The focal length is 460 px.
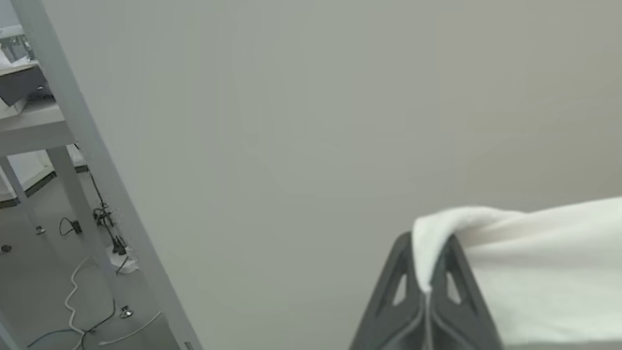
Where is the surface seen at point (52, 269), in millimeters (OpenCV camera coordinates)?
(-1006, 383, 2000)

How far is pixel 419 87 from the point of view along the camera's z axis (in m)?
0.448

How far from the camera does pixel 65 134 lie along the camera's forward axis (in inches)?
25.80

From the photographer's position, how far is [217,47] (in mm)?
455

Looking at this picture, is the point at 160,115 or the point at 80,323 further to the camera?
the point at 80,323

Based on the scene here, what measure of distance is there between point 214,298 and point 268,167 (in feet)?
0.632

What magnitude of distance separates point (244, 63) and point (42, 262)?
78.00 inches

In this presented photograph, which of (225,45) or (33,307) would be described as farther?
(33,307)

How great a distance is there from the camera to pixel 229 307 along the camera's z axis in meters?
0.582

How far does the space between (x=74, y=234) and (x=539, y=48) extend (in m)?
2.289

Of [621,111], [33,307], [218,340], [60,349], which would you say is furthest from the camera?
[33,307]

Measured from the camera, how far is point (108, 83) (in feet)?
1.578

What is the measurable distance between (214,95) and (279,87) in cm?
6.2

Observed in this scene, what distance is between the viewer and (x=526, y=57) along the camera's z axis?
0.425 metres

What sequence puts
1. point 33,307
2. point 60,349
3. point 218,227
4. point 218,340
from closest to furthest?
point 218,227 < point 218,340 < point 60,349 < point 33,307

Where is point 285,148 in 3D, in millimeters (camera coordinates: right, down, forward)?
(-24, -27, 488)

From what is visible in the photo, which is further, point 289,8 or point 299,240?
point 299,240

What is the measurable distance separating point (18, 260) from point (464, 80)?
2.237m

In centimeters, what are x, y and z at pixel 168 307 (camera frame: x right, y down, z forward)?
(-17.2, 16.3, 59.3)

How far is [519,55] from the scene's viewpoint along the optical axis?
0.425m

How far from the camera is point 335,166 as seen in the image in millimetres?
490

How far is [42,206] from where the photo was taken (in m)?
2.684

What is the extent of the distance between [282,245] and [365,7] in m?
0.271
